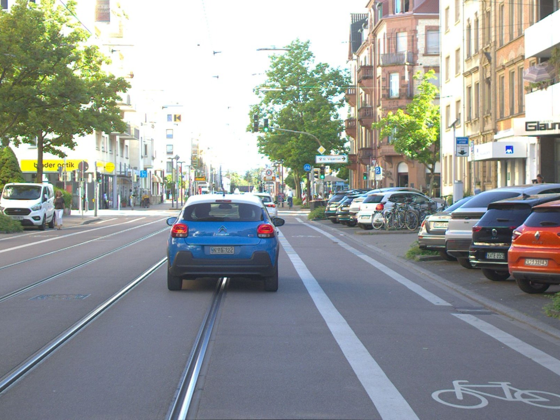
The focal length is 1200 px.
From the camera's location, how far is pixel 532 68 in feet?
181

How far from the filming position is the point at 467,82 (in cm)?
7234

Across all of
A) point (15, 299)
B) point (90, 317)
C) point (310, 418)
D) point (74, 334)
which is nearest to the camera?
point (310, 418)

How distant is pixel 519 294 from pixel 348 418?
10313 millimetres

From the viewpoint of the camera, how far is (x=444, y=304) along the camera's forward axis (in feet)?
55.9

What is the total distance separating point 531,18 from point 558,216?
39.9m

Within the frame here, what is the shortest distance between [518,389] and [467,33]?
63908 millimetres

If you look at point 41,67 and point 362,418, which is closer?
point 362,418

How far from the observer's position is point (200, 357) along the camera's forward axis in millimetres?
10986

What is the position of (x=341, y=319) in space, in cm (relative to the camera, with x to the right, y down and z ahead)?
(75, 132, 1462)

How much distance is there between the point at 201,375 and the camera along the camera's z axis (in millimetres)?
10223

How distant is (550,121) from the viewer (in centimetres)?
4574

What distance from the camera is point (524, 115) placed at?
183 ft

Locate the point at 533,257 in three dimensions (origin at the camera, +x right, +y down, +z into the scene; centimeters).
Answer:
(362, 67, 1714)

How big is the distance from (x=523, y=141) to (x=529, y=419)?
46.2 meters

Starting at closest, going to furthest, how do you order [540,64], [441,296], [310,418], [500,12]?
[310,418]
[441,296]
[540,64]
[500,12]

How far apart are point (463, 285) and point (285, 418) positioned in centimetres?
1254

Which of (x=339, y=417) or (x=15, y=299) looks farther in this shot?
(x=15, y=299)

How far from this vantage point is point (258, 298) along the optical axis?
1722cm

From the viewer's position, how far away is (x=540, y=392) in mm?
9440

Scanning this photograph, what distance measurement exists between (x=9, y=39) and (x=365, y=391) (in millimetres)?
36202

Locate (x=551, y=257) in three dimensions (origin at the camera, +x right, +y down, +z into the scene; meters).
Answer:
(3.79, 0.66, 16.82)

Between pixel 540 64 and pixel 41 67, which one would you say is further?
pixel 540 64
